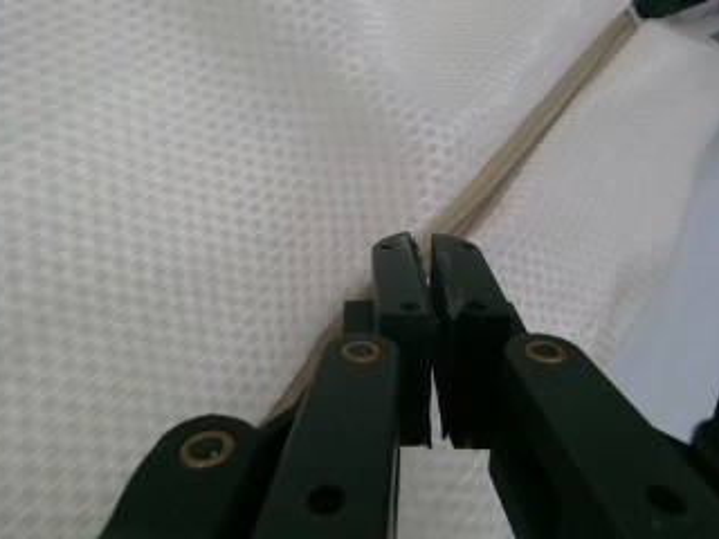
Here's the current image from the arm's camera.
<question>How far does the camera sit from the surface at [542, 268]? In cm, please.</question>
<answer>16.7 centimetres</answer>
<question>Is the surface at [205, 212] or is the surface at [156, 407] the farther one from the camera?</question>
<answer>the surface at [205, 212]</answer>
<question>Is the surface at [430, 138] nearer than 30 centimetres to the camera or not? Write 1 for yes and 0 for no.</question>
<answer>1</answer>
